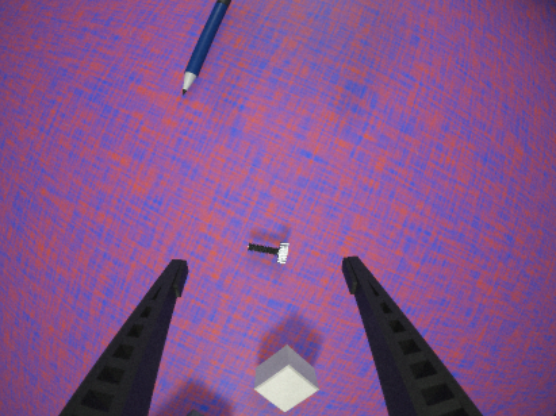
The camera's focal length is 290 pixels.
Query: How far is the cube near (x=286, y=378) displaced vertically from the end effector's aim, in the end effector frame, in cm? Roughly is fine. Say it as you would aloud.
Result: ten centimetres down
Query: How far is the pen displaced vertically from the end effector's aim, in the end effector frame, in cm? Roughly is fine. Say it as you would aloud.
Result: ten centimetres up
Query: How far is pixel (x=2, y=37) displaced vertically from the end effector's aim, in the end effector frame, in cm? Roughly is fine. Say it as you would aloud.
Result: fifteen centimetres up
